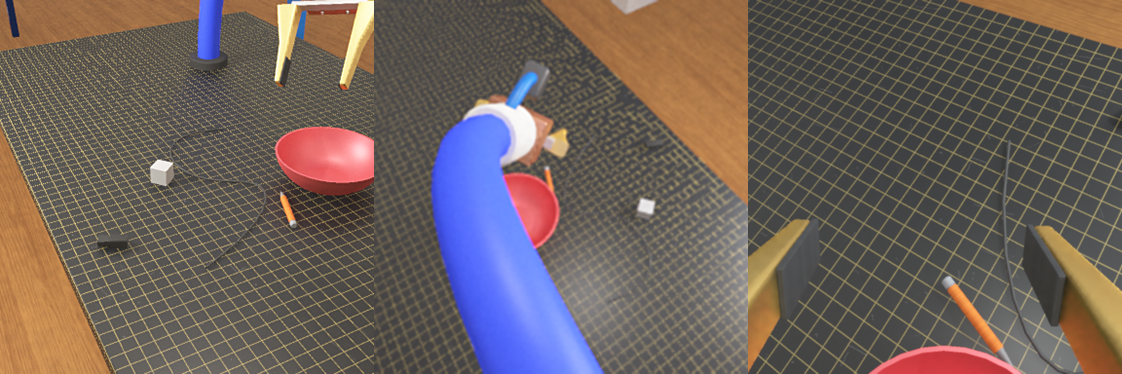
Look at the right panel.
1. Does the spot at x=1035, y=44 lie farther from the camera than the pen at x=975, y=319? Yes or no?
yes
2. I want to know how far the spot at x=780, y=65 is from the camera.
approximately 0.480 meters
3. Tell me how far into the scene the spot at x=1008, y=66 sits, measured from the camera.
approximately 0.429 meters
4. Please determine how far apart the pen at x=975, y=319 and the spot at x=780, y=65 are.
approximately 0.380 meters
5. What's the distance to the spot at x=971, y=209 from the camera position?
approximately 0.360 meters
